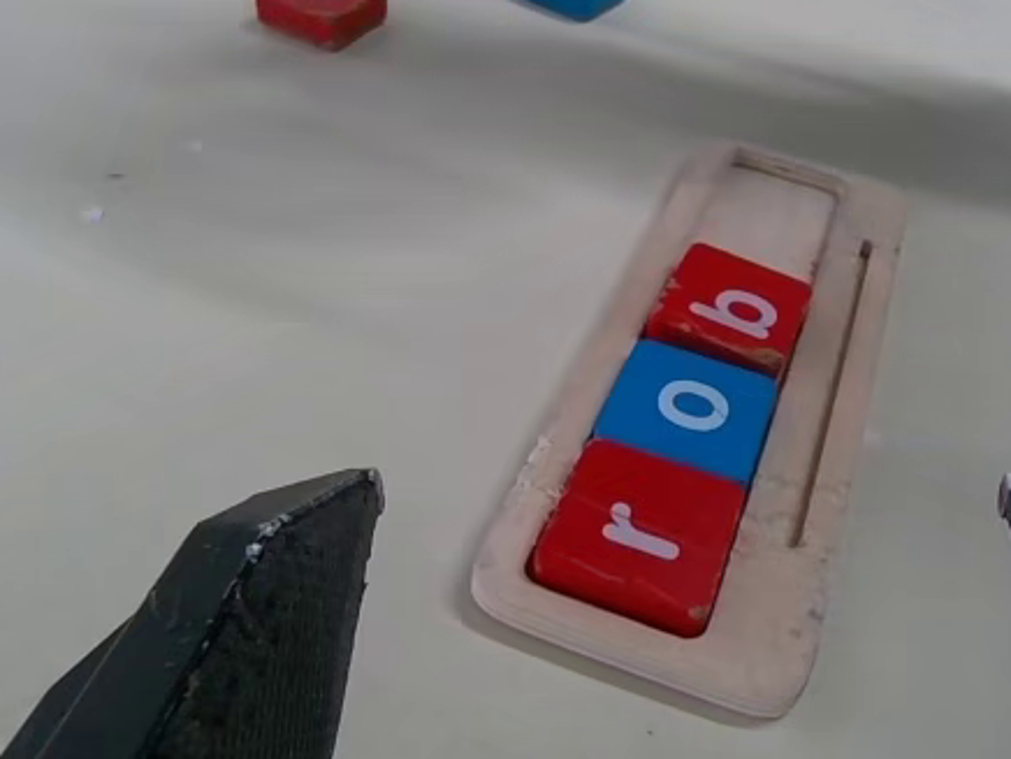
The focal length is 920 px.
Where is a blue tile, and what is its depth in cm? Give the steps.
Position in the image: (689, 409)
Opposite edges: (615, 385), (763, 432)
Apparent size = √((763 - 615)² + (432 - 385)²) = 155 px
Actual size ≈ 3.1 cm
Depth = focal length · actual size / apparent size = 920 · 3.1 / 155 = 18.4 cm
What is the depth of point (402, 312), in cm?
20.5
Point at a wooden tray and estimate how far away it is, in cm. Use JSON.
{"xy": [824, 226], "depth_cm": 24.7}
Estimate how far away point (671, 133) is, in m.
0.275
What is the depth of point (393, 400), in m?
0.187
